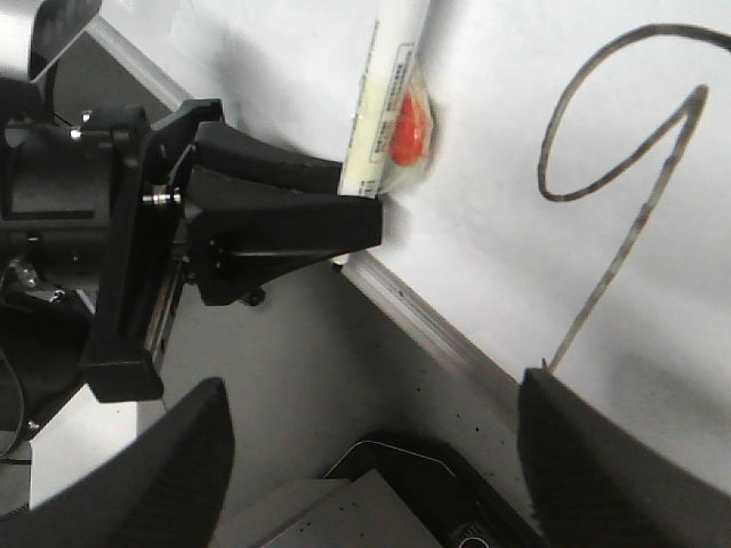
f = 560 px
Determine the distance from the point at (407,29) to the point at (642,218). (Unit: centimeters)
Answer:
I get 9.4 cm.
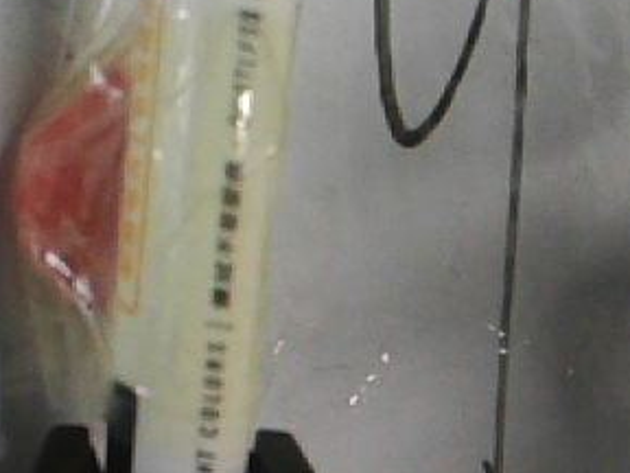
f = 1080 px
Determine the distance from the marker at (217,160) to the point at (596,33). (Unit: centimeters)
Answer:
I get 12.4 cm.
